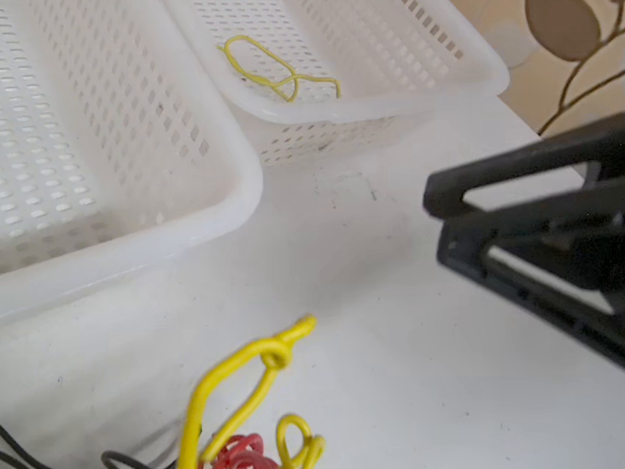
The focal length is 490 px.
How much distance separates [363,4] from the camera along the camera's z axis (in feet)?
1.593

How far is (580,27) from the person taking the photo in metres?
0.641

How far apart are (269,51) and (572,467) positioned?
0.388m

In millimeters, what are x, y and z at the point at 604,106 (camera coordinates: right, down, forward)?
(321, -138, 651)

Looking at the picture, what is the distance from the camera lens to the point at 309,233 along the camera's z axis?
38.0cm

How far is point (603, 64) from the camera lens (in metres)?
0.640

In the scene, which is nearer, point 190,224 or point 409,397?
point 190,224

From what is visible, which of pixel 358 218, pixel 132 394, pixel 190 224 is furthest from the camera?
pixel 358 218

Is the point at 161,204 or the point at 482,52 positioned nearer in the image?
the point at 161,204

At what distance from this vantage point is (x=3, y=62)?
0.320 m

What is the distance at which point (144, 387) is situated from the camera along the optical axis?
25.8cm

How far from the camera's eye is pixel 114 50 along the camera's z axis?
28.7 cm

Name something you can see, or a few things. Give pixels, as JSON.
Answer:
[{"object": "yellow strand", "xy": [229, 384]}]

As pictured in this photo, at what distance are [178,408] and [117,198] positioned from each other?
131mm

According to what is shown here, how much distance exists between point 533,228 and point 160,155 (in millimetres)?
188

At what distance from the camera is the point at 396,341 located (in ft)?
1.193

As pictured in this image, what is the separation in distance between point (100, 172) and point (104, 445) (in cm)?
16.4

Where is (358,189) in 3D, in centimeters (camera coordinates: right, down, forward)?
(3.4, -3.6, 43.4)
